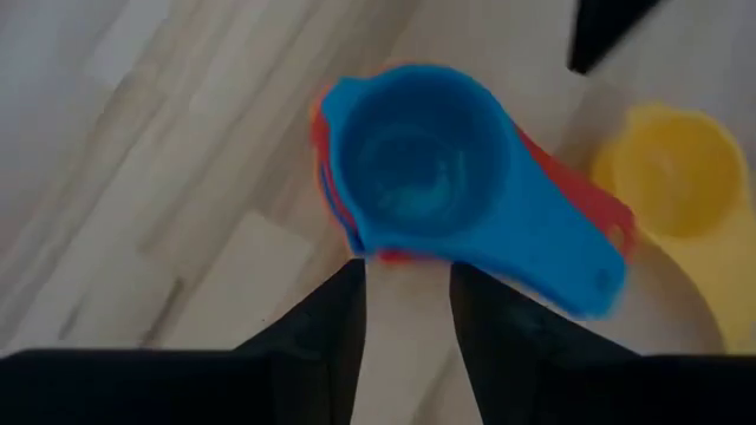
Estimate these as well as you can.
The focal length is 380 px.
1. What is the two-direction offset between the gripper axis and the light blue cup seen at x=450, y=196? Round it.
2 centimeters to the right, 1 centimeter up
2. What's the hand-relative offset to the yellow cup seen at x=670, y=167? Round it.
15 centimeters to the right, 1 centimeter up, 11 centimeters forward
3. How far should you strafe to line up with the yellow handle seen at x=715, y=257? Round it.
15 centimeters to the right
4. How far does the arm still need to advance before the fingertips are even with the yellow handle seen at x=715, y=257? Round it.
7 centimeters
